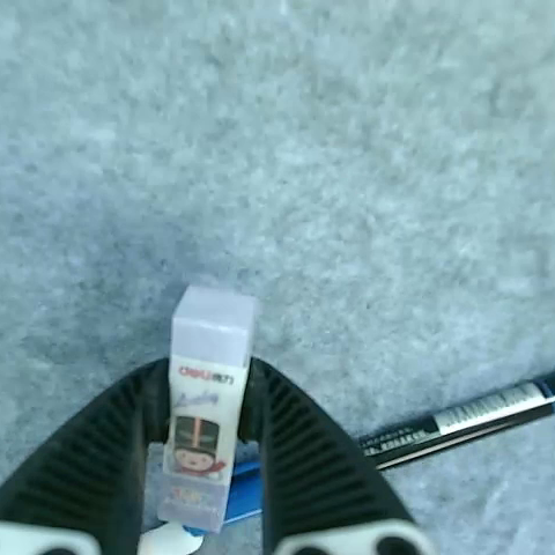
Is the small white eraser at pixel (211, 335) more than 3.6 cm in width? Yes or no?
no
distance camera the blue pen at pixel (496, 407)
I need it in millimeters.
about 142 mm
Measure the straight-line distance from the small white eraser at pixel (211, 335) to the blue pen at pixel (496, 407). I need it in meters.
about 0.085 m
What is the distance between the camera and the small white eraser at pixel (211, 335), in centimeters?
about 11.2 cm
